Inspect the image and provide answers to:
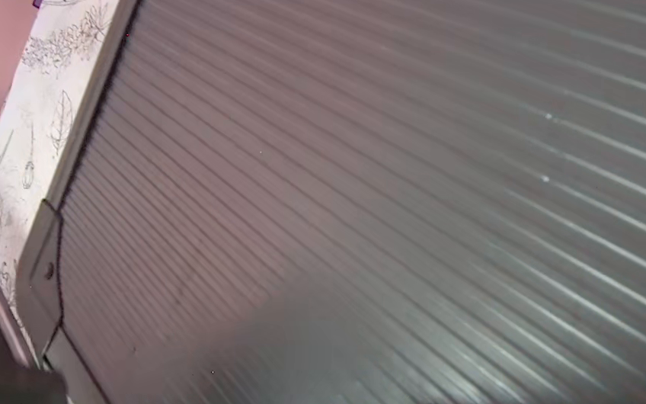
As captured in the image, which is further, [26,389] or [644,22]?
[26,389]

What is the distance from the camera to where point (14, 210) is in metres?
0.484

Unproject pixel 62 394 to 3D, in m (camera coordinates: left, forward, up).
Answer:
(0.061, 0.135, -0.043)

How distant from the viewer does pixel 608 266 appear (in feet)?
0.260

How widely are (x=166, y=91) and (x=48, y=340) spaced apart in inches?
3.61

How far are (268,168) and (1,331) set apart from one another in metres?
0.412

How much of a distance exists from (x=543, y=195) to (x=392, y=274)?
0.113ft

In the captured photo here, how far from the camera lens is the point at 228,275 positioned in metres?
0.139

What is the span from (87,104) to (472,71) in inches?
6.07

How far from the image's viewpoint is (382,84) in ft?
0.376

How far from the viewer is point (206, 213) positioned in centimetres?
14.9

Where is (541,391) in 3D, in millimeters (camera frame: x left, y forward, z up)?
(-37, 84, -30)

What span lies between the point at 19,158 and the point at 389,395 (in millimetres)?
483

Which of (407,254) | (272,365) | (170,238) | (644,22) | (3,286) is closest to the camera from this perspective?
(644,22)

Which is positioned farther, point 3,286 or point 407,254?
point 3,286

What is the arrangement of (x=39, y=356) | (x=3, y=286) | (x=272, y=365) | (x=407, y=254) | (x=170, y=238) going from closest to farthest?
(x=407, y=254) < (x=272, y=365) < (x=170, y=238) < (x=39, y=356) < (x=3, y=286)

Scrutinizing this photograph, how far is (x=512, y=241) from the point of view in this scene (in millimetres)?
90

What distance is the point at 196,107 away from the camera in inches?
6.27

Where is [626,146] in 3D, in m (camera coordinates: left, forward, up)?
(-0.051, 0.080, 0.009)

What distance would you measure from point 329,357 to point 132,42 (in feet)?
0.430

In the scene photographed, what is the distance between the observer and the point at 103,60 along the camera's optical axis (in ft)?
0.649

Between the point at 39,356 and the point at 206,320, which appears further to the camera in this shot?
the point at 39,356

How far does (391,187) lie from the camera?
0.109 m
